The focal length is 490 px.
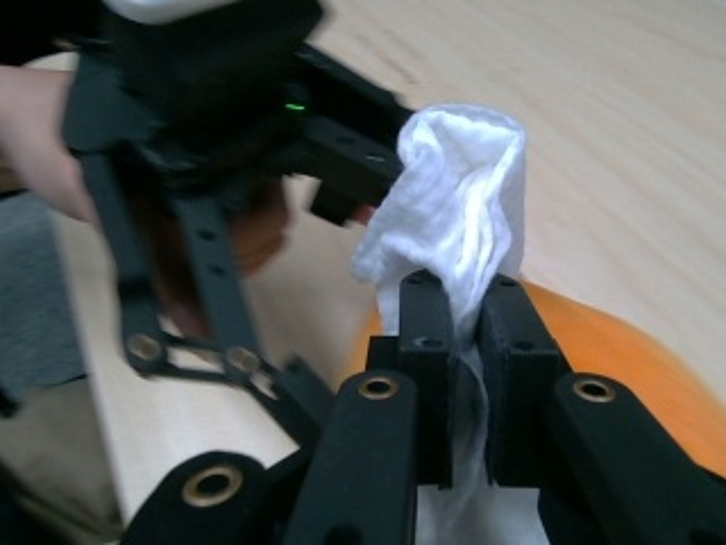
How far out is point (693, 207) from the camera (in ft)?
0.921

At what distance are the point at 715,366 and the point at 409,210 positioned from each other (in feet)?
0.676

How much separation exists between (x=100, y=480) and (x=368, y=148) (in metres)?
0.255

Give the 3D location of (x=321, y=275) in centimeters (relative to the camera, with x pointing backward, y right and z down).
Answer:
(-27.1, -2.2, 0.2)

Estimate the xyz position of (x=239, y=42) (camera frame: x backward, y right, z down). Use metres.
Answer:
(-0.128, -0.031, -0.059)

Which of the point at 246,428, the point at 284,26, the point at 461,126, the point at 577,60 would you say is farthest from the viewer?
the point at 577,60

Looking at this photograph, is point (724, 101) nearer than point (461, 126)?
No

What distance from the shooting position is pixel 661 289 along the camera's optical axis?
247 mm

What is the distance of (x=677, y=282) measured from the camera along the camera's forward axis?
249mm

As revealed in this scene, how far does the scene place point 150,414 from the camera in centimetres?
23.0

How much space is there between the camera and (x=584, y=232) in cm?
27.5

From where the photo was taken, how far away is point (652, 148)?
0.315 m

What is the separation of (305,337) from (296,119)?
0.409 ft

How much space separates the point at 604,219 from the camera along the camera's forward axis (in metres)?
0.280

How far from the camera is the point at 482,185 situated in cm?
9.9

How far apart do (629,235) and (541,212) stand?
52 millimetres

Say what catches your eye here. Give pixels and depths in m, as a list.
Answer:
- wipe (450,216): 0.096 m

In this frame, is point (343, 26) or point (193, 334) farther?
point (343, 26)
